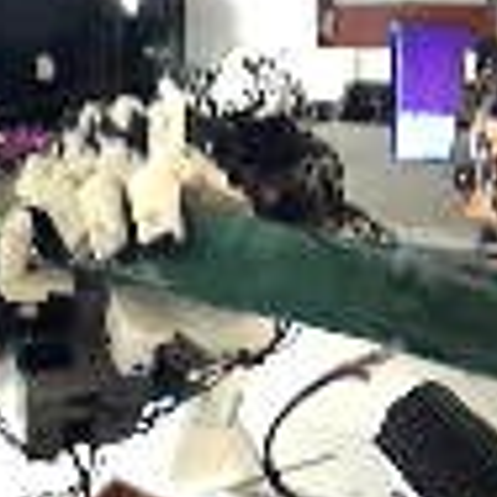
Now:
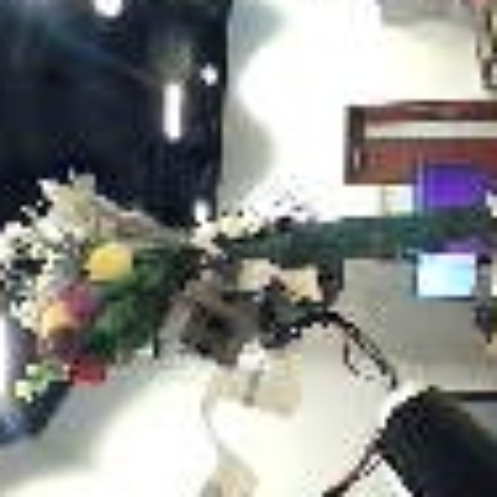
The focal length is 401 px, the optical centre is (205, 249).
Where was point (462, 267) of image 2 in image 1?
[441, 127]
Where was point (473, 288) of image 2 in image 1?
[451, 150]
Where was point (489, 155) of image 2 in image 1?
[466, 23]
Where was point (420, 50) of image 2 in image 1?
out of view
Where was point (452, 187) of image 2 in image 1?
[431, 44]
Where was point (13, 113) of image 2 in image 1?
out of view
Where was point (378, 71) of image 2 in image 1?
out of view
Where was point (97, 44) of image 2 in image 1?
out of view
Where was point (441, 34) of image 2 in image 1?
out of view
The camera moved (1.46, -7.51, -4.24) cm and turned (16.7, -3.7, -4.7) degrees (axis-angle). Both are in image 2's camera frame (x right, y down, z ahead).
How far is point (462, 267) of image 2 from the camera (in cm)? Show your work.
In image 1: (441, 127)
Lens distortion: too large to triangulate
Depth by eye ≈ 197.8 cm
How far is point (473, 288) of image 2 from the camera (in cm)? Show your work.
In image 1: (451, 150)
Lens distortion: too large to triangulate
Depth by eye ≈ 196.4 cm
